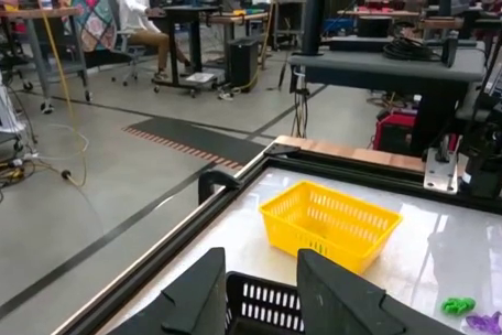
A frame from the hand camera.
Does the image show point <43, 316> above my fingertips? no
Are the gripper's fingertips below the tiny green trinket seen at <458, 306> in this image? no
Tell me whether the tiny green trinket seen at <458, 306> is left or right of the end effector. right
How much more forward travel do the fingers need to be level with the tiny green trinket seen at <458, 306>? 22.3 centimetres
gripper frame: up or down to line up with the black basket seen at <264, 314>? down
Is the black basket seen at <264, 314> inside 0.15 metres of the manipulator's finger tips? no
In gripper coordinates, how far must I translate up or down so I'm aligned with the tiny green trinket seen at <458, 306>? down by 18.0 centimetres
